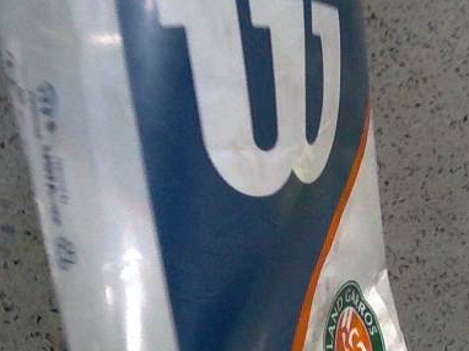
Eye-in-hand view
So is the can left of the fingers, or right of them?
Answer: left
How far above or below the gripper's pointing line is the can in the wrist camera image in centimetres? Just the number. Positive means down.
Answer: -5.6
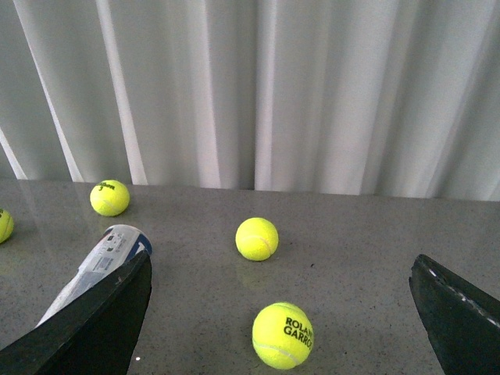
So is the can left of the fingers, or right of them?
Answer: left
